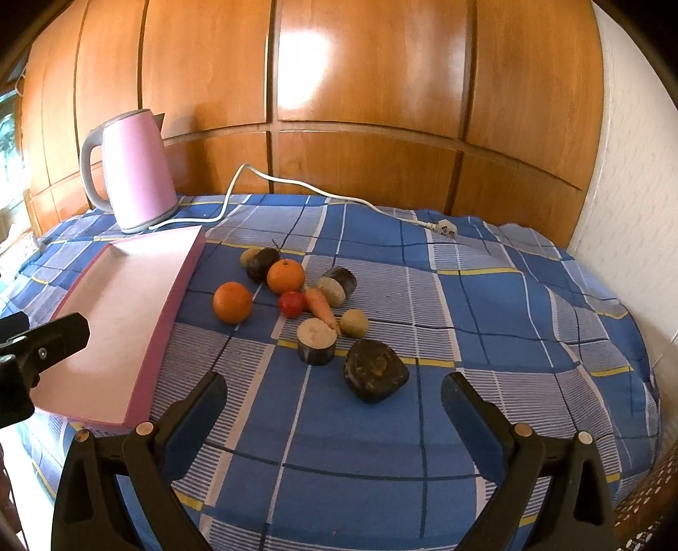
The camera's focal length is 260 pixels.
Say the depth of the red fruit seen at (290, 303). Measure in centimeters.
24.5 centimeters.

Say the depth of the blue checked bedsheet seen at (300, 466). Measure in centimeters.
14.1 centimeters.

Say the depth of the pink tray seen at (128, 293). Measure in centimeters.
25.3 centimeters.

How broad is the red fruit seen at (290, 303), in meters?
0.026 meters.

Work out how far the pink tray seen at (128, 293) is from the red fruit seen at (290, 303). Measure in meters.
0.217 meters.

